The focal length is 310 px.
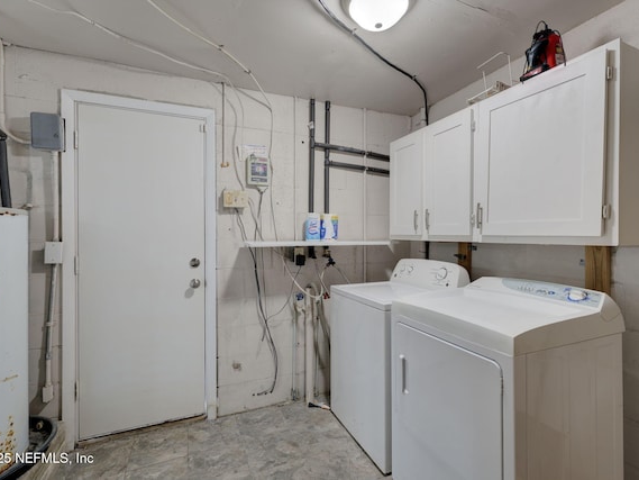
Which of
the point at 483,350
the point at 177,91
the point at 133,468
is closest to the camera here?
the point at 483,350

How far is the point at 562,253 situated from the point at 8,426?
2920 millimetres

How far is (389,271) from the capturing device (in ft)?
9.25

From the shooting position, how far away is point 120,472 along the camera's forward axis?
5.84ft

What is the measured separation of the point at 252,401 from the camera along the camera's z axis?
7.86 feet

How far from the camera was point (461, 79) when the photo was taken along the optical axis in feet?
7.13

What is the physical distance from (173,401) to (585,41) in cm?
328

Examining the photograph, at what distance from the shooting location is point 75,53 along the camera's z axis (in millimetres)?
1947

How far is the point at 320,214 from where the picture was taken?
251cm

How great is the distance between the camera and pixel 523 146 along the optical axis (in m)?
1.44

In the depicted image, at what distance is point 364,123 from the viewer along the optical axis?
273cm

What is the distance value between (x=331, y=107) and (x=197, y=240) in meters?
1.54

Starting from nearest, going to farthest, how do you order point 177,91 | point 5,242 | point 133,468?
point 5,242
point 133,468
point 177,91

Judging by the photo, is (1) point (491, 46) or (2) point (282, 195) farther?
(2) point (282, 195)

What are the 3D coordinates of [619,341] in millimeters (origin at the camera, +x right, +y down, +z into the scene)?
(1229, 414, 1227)

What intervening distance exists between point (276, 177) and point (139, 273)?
46.4 inches

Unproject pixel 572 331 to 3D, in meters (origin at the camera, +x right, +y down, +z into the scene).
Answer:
(0.93, 0.33, 1.11)

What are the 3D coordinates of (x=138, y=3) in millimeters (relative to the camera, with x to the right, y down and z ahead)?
(-865, -1133, 1518)

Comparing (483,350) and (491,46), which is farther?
(491,46)

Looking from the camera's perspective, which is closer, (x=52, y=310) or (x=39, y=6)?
(x=39, y=6)

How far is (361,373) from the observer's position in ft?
6.37

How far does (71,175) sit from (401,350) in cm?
220

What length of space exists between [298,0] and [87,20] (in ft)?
3.65
